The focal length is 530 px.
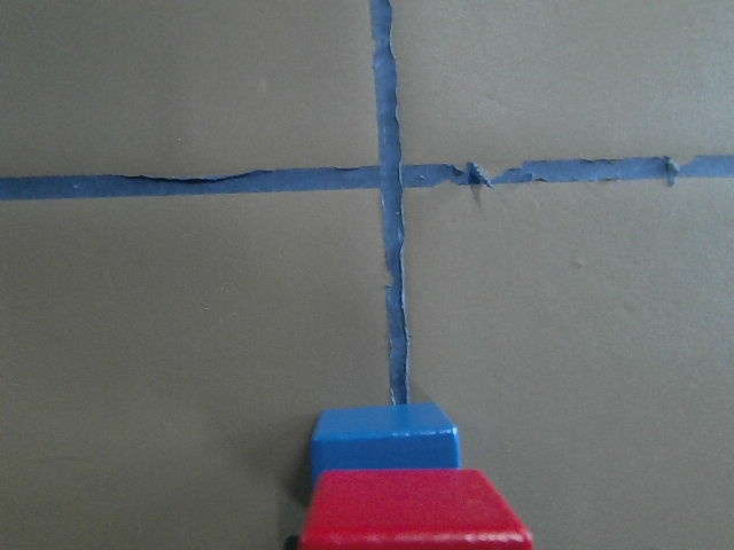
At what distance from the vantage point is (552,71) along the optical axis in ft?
0.789

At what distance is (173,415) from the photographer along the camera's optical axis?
0.736 feet

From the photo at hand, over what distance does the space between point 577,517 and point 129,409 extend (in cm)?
19.6

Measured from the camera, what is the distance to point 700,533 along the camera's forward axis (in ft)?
0.759

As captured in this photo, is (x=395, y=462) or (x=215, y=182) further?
(x=215, y=182)

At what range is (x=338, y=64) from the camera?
0.236m

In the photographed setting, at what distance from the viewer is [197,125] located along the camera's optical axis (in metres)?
0.232

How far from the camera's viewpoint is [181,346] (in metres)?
0.226

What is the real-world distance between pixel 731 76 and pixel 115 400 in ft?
1.017

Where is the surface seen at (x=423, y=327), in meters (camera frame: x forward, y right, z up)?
(0.231, 0.024, -0.021)

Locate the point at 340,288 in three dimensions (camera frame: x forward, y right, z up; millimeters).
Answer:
(231, -12, -4)

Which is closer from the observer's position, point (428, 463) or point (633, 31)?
point (428, 463)

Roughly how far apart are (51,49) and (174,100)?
58 mm

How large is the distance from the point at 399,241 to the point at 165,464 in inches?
5.38

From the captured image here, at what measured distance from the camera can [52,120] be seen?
0.229 metres

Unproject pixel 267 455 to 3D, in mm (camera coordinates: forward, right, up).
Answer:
(225, -42, -75)

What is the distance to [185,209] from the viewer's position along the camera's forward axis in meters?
0.230

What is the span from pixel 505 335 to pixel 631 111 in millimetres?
117

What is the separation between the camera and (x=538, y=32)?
0.792 feet

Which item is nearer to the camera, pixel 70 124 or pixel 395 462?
pixel 395 462
